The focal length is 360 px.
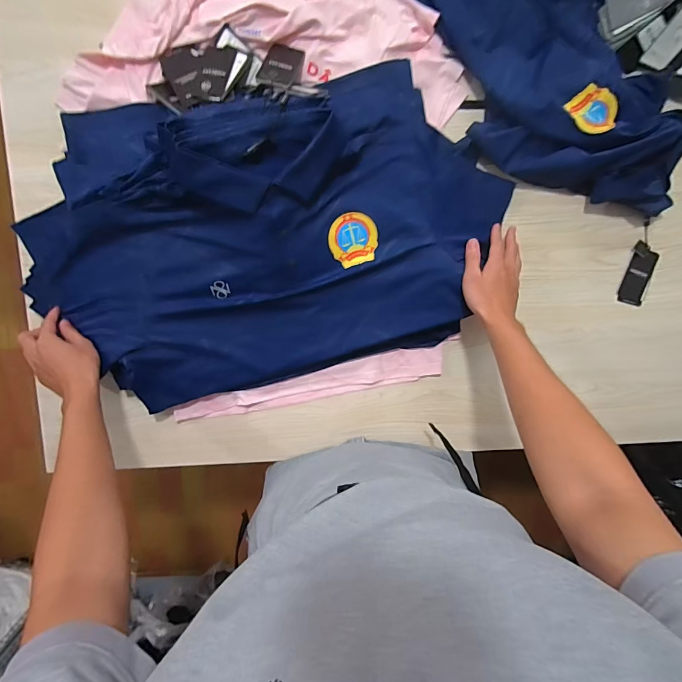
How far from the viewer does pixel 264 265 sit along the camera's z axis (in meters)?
0.518

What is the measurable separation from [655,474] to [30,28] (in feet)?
6.340

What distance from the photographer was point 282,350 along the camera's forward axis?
0.571m

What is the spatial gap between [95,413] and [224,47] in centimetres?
54.9

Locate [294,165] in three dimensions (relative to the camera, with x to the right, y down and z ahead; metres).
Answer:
(-0.059, -0.222, 0.455)

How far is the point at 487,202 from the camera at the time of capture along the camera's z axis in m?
0.598

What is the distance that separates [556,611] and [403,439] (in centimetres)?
44.6

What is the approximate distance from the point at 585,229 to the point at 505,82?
0.915 feet

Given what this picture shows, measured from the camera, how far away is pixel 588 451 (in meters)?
0.370

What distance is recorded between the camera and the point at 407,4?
546 mm

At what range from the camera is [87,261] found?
1.653ft

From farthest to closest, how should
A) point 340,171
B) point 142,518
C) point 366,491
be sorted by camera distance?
1. point 142,518
2. point 340,171
3. point 366,491

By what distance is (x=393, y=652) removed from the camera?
0.225m

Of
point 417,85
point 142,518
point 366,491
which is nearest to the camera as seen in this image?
point 366,491

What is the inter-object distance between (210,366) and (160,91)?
40.8cm

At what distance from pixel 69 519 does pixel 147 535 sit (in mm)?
1166

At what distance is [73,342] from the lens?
1.653ft

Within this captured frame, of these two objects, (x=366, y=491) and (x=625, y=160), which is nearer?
(x=366, y=491)

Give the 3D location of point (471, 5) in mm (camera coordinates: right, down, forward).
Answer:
(194, -503, 547)

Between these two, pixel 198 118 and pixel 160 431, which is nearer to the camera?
pixel 198 118

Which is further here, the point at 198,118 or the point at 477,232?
the point at 477,232

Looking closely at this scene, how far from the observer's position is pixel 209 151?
42.0cm

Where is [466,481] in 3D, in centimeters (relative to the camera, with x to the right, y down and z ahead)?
(17.1, 19.4, 51.1)
